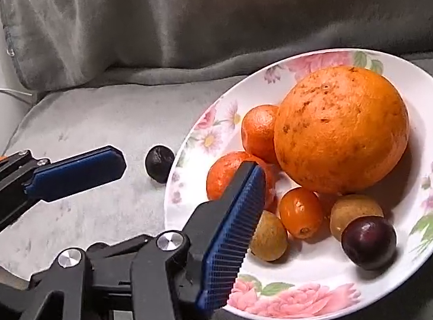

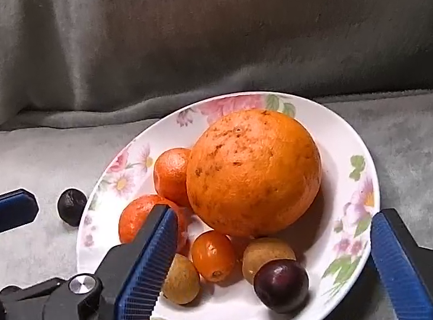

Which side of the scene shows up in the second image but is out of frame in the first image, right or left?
Right

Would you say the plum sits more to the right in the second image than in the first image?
No

